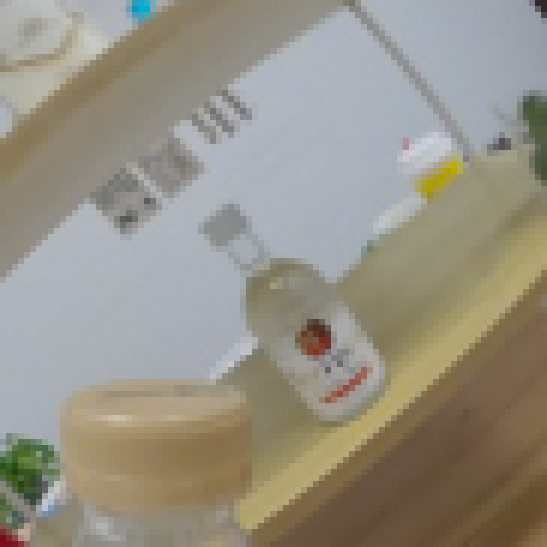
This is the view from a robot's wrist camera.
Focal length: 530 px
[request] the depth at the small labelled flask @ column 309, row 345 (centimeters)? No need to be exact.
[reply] 20cm
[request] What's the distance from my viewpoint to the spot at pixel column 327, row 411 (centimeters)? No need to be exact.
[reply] 21cm
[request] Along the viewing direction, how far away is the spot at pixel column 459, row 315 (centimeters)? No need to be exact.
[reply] 23cm
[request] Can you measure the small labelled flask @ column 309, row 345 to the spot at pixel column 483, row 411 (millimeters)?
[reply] 272mm
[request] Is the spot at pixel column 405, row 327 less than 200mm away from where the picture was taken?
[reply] No
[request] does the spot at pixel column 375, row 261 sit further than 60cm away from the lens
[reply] No
